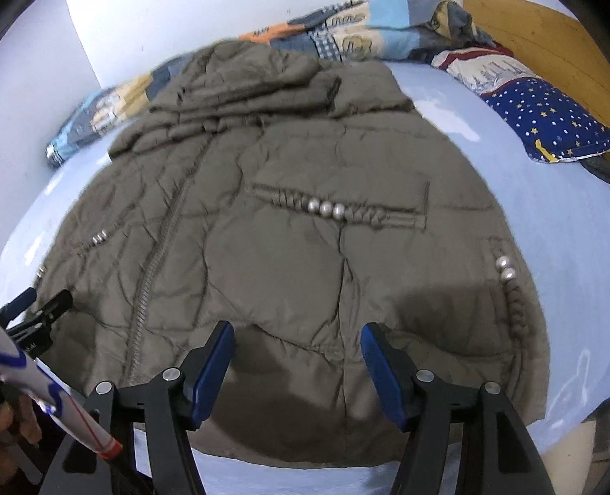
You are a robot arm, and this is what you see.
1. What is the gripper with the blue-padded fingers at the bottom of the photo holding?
Nothing
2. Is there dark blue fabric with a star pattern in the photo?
Yes, at the upper right
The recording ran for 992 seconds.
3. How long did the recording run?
The recording ran for 992 seconds.
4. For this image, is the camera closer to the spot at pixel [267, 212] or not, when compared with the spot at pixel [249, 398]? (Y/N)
N
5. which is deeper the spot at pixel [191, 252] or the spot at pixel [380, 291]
The spot at pixel [191, 252]
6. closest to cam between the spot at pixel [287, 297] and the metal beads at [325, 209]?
The spot at pixel [287, 297]
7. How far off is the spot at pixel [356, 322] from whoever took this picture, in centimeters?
13.0 centimeters
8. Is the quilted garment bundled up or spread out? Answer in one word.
Spread
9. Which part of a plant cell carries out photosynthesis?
The chloroplast
